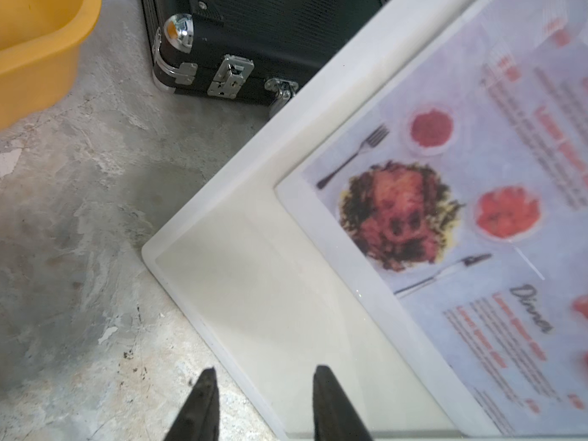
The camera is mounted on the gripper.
(1) Checking: how far is point (x=34, y=362) from my camera right now in cm?
Solution: 13.8cm
(2) Measure point (x=477, y=116) to point (x=301, y=428), straight line. In cm, please.
Solution: 18.7cm
(3) From the camera, how far is point (x=477, y=116) in cm?
Solution: 8.6cm
(4) Camera-to-point (x=301, y=428) range in cm?
Solution: 18.6cm
(5) Measure how far point (x=34, y=362) and point (x=212, y=140) are from each other. In cm, please.
Solution: 18.2cm
(6) For point (x=547, y=375) and point (x=517, y=156), which is farther from the camera?
Solution: point (x=547, y=375)
(7) how far away is point (x=212, y=140) from the camera in this shot
In cm, please.
Solution: 24.1cm
